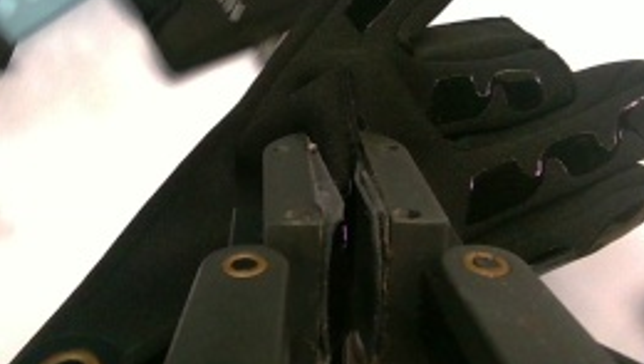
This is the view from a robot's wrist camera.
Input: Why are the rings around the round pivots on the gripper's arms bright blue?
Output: They are gold-coloured, not blue.
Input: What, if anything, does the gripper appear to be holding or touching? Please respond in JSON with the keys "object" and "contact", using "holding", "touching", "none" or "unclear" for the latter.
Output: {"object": "black glove", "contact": "unclear"}
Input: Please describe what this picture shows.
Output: The picture shows a close view of a dark gripper with two jaws positioned over a black glove, which lies on a pale surface with another dark object partly visible behind it.
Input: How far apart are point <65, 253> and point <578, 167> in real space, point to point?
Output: approximately 0.179 m
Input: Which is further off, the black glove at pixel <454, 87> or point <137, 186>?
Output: point <137, 186>
